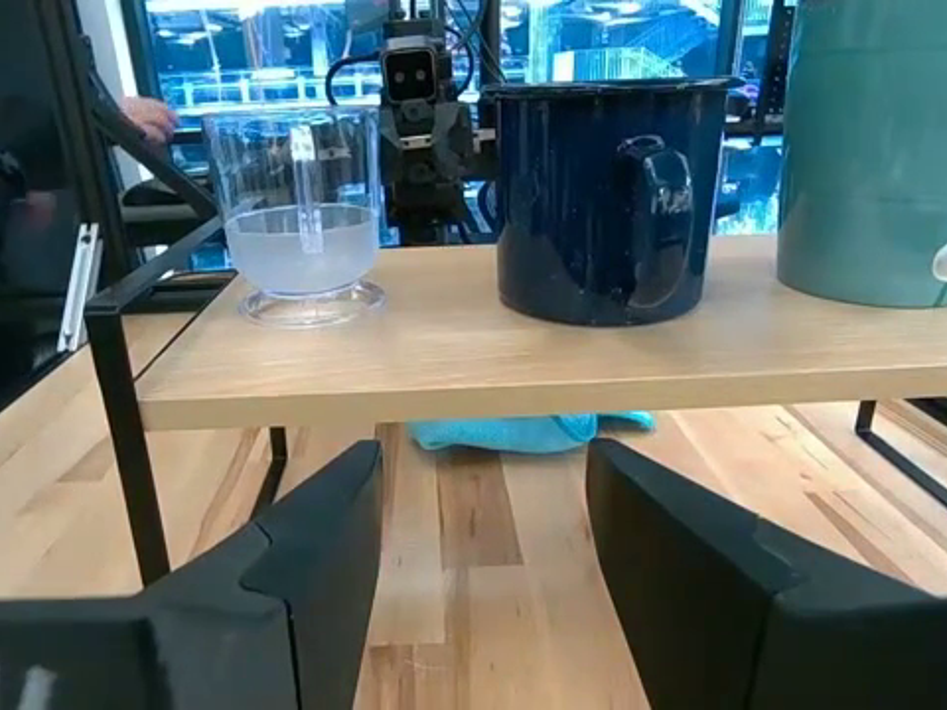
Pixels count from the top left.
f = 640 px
what's the side-to-side gap from the fingers to the teal mug located at (918, 109)
=> Right by 16.5 centimeters.
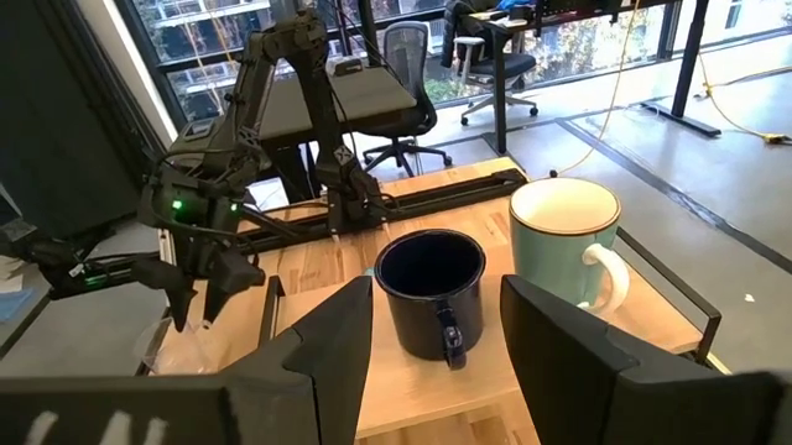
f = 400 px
what's the side-to-side gap from the fingers to the teal mug located at (564, 209)
=> Right by 13.2 centimeters.
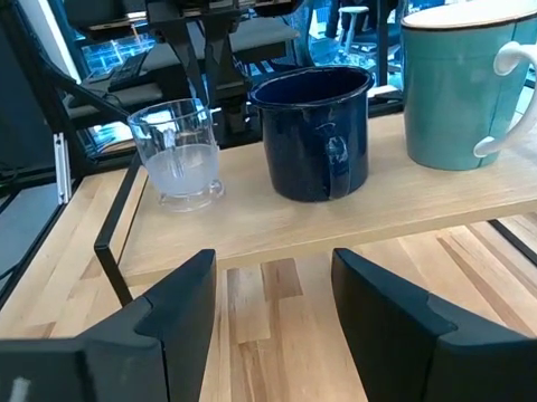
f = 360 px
what's the side-to-side gap from the fingers to the glossy black handled mug located at (305, 154)
=> Right by 3.8 centimeters.
